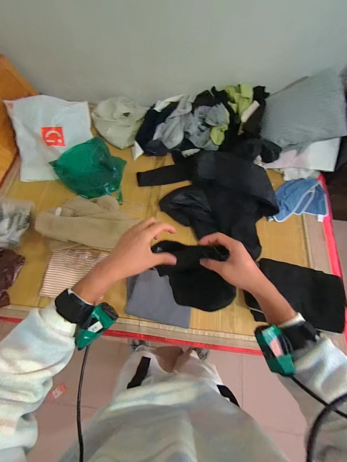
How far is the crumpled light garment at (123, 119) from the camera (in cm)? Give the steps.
Edges: (92, 110), (138, 129)
Real size ≈ 33.2 cm
Apparent size = √((138 - 92)² + (129 - 110)²) = 50 px
Focal length ≈ 200 px
Depth = focal length × real size / apparent size = 200 × 33.2 / 50 = 132.8 cm
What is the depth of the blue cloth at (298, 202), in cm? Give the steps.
Edges: (276, 199), (326, 199)
Real size ≈ 30.6 cm
Apparent size = 326 - 276 = 50 px
Depth = focal length × real size / apparent size = 200 × 30.6 / 50 = 122.4 cm
